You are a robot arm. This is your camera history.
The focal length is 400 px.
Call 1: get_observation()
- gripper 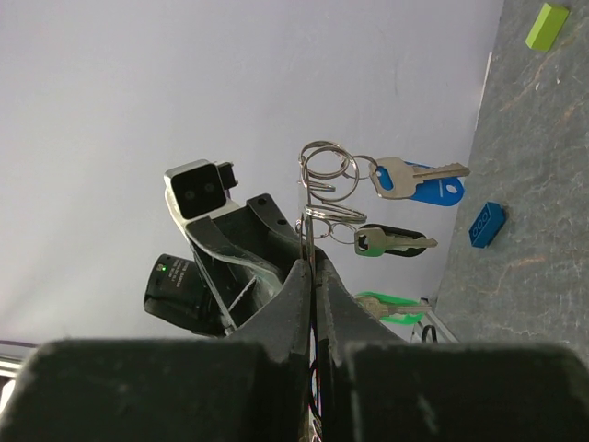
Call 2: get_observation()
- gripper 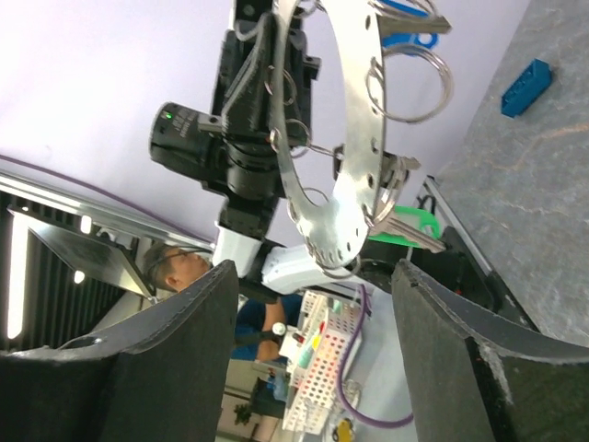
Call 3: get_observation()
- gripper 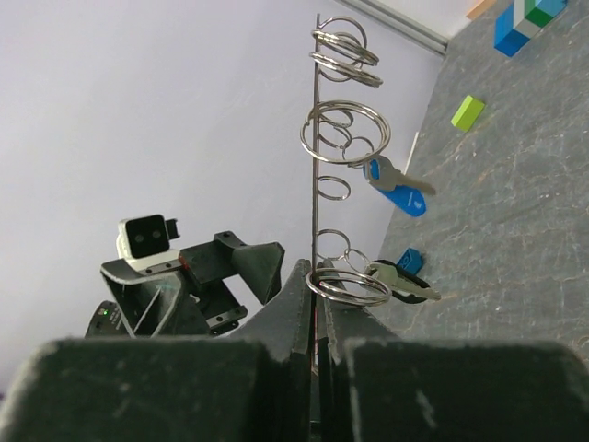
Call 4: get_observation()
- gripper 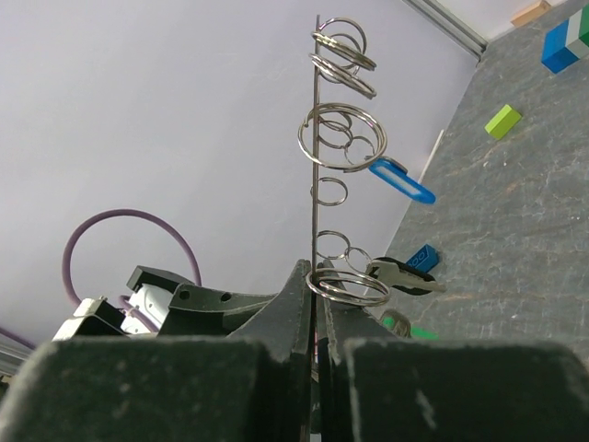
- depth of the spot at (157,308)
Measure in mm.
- approx. 502 millimetres
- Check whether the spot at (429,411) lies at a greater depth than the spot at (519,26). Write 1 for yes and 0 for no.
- 0
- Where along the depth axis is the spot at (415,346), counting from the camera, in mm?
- approx. 33 millimetres
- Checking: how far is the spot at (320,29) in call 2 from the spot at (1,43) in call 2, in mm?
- approx. 577 millimetres
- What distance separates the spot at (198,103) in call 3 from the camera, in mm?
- approx. 811 millimetres
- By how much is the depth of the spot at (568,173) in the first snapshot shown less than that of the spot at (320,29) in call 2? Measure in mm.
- 262 millimetres
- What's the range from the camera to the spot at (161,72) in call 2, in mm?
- approx. 736 millimetres
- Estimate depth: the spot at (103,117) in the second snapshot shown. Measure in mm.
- approx. 783 millimetres
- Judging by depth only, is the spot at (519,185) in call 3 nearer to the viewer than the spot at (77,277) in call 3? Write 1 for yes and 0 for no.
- 1
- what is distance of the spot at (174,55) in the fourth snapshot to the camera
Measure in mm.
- approx. 772 millimetres
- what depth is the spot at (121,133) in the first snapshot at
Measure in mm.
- approx. 803 millimetres
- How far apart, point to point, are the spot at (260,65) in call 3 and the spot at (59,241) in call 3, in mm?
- approx. 520 millimetres
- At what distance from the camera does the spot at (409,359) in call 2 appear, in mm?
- approx. 118 millimetres
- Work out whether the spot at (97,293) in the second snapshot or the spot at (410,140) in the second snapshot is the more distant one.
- the spot at (97,293) in the second snapshot
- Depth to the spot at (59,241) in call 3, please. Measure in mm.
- approx. 760 millimetres
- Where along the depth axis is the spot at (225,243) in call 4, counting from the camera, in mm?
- approx. 816 millimetres
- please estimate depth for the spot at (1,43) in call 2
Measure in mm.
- approx. 749 millimetres
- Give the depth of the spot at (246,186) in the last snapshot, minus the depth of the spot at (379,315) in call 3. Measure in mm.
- 134 millimetres
